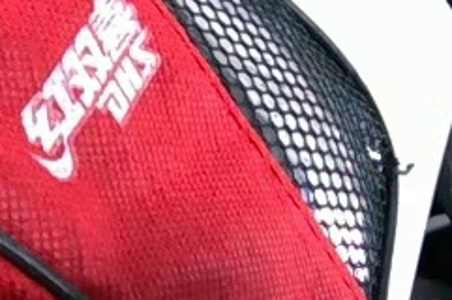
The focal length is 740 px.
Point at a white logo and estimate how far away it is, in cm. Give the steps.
Pixel: (105, 70)
Endpoints: (58, 65), (129, 112)
Size in the image = sqrt((129 - 58)^2 + (112 - 65)^2) = 85 px
Real size: about 1.4 cm
Depth = focal length * real size / size in the image = 740 * 1.4 / 85 = 12.2 cm
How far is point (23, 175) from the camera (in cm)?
9.9
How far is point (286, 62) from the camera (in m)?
0.166
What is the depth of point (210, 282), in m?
0.121
